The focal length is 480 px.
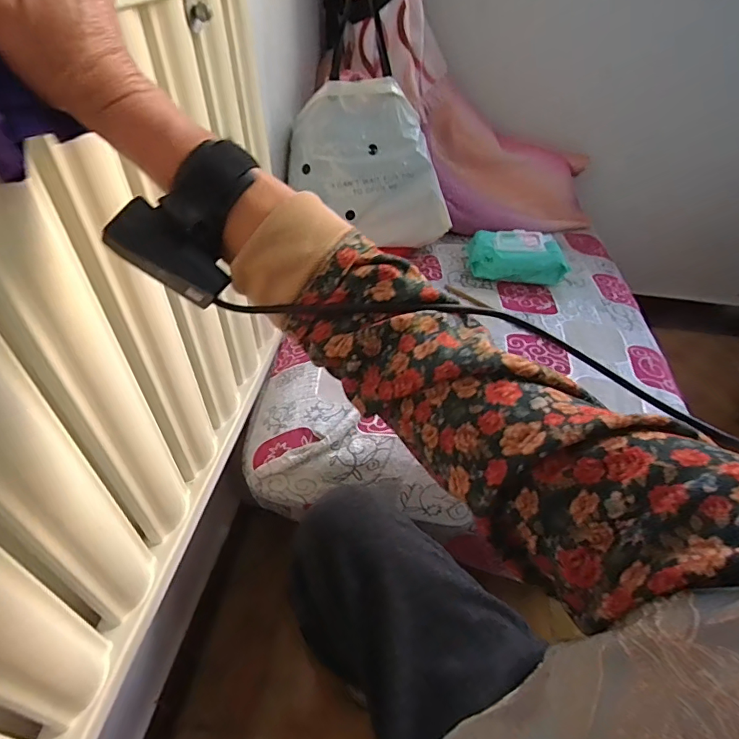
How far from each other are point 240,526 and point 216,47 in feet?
2.460

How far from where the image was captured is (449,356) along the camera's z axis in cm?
24.9

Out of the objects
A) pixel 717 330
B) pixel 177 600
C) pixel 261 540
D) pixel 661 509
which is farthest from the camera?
pixel 717 330

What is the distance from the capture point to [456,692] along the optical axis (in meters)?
0.409

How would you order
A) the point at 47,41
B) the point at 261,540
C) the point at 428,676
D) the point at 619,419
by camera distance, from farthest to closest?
the point at 261,540
the point at 428,676
the point at 47,41
the point at 619,419

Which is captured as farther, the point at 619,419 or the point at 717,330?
the point at 717,330

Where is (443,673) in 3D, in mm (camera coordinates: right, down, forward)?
(66, 269, 421)

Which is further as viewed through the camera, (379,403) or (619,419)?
(379,403)

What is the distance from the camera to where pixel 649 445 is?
19.8 cm

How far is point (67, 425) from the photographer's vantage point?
1.254 feet

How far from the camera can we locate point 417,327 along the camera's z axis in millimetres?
267

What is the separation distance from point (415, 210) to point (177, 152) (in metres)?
0.686

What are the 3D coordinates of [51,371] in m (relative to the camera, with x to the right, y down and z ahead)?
(-0.231, 0.002, 0.346)

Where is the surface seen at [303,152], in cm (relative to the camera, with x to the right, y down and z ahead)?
(-12.0, -39.2, 86.1)

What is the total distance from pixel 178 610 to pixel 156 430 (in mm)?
411

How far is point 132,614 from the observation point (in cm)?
47.6

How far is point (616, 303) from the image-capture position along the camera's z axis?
0.891 meters

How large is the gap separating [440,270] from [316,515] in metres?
0.602

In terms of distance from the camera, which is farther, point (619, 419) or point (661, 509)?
point (619, 419)

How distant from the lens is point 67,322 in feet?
1.131

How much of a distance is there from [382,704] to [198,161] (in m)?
0.452

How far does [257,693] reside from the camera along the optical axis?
2.623 ft

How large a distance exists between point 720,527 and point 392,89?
2.832ft
